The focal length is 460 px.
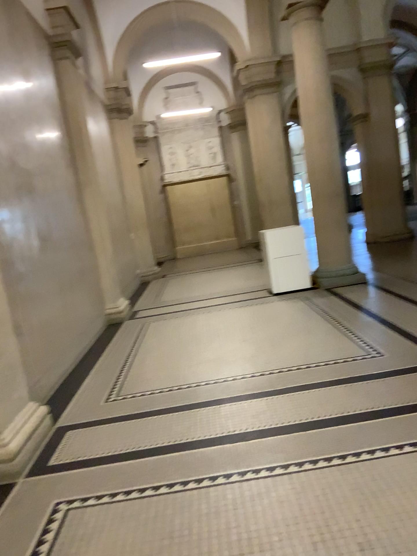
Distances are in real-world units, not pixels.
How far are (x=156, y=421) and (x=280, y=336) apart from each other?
1981mm

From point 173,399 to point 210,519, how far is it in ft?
5.08

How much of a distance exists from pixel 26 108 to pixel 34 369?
8.72 ft

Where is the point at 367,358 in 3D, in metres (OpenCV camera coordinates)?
(1.36, 0.71, 3.99)

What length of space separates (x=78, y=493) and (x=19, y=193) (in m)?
2.92

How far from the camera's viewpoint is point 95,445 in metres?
3.18

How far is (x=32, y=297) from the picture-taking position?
4.36m

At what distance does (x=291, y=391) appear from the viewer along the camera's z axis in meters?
3.55

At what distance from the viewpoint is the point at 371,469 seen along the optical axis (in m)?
2.40

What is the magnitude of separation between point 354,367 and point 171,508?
208 centimetres

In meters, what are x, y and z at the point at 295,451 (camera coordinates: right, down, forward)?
(0.50, 1.01, 2.68)

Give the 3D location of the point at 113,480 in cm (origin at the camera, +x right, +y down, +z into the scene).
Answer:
(-56, 119, 271)

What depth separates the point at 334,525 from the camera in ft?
6.72

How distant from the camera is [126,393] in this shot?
4035 millimetres

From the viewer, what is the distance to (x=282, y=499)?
228cm

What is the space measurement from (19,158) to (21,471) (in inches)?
116

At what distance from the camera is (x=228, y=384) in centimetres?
388

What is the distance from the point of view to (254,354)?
15.0 ft

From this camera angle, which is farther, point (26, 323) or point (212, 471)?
point (26, 323)
